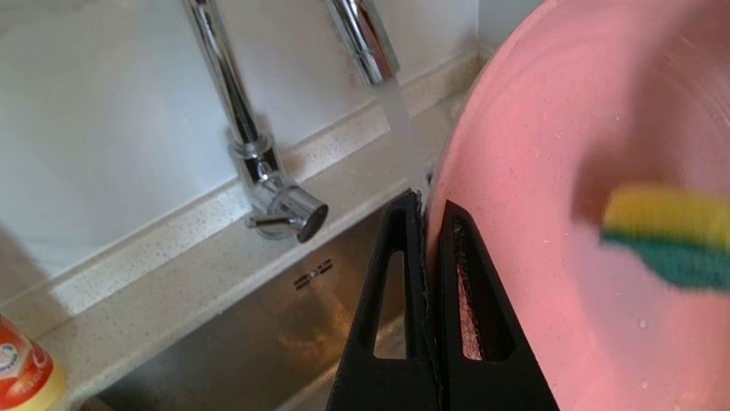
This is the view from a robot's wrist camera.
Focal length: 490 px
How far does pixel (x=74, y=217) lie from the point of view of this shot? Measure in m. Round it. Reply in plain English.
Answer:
The z-distance from the camera to pixel (x=74, y=217) is 0.45 meters.
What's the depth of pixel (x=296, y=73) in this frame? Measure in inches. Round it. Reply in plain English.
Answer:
Pixel (x=296, y=73) is at a depth of 20 inches.
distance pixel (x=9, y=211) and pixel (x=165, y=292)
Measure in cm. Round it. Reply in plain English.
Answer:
The real-world distance between pixel (x=9, y=211) and pixel (x=165, y=292) is approximately 15 centimeters.
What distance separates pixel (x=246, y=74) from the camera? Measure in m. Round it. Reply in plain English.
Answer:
Pixel (x=246, y=74) appears at a camera distance of 0.48 meters.
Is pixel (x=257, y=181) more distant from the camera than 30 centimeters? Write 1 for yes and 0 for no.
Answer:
1
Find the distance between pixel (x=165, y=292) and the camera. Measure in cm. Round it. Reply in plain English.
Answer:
Relative to the camera, pixel (x=165, y=292) sits at a depth of 49 centimeters.
